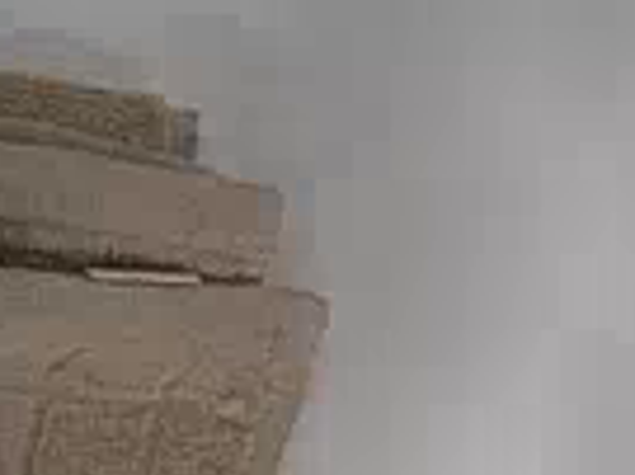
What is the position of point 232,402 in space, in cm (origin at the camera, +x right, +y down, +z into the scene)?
(-2.2, 4.3, 27.0)

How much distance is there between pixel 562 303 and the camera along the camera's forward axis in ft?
1.164

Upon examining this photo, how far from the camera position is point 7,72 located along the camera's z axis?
0.250 m

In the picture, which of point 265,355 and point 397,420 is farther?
point 397,420

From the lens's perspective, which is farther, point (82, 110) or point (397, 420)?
point (397, 420)

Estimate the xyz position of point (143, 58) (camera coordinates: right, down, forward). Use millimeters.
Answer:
(-47, -49, 280)

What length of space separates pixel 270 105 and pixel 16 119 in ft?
0.252

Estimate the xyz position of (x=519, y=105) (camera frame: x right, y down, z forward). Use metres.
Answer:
(0.067, -0.044, 0.336)

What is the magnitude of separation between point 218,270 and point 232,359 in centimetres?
2.4

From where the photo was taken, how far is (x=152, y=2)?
0.278 metres

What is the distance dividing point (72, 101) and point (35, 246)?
0.124 ft

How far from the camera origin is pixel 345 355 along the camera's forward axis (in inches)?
12.56

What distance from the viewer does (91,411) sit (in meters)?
0.255

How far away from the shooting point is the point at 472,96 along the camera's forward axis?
328 mm

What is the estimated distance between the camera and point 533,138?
34.0cm

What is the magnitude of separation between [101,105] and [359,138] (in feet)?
0.279

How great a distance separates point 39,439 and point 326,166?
115mm

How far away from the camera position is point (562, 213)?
350 mm

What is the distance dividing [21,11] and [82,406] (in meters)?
0.102

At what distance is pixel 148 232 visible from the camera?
10.28 inches
